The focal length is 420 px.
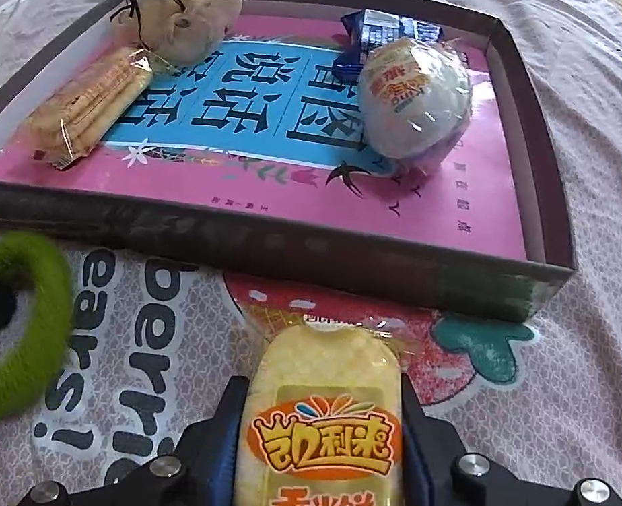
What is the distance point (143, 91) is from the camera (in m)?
0.22

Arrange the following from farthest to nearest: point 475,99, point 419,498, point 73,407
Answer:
point 475,99
point 73,407
point 419,498

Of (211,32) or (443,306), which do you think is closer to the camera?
(443,306)

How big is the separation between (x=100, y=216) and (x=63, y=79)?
168 millimetres

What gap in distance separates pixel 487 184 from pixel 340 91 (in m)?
0.10

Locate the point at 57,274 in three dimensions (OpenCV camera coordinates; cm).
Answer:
(-9.3, 0.6, 13.1)

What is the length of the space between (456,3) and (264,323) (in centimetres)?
33.1

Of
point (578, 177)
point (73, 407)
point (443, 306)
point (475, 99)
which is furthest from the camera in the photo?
point (475, 99)

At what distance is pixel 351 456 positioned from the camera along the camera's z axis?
0.273 feet

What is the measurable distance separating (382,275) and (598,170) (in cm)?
16.2

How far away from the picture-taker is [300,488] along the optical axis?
0.08 m

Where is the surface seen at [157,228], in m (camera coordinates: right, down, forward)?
(-0.055, -0.009, 0.142)

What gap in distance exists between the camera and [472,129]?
202 millimetres

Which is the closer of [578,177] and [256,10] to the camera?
[578,177]

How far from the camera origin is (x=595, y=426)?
11.1cm

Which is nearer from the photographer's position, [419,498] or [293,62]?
[419,498]

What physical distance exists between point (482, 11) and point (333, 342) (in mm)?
345

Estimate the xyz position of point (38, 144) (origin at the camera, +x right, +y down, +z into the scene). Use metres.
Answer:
(-0.133, -0.055, 0.165)

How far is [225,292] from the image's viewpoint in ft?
0.48

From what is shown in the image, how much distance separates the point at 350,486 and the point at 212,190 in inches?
5.17

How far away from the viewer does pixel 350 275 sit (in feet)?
0.46

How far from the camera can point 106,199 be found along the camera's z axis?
0.14 m

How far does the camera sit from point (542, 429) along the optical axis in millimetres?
113
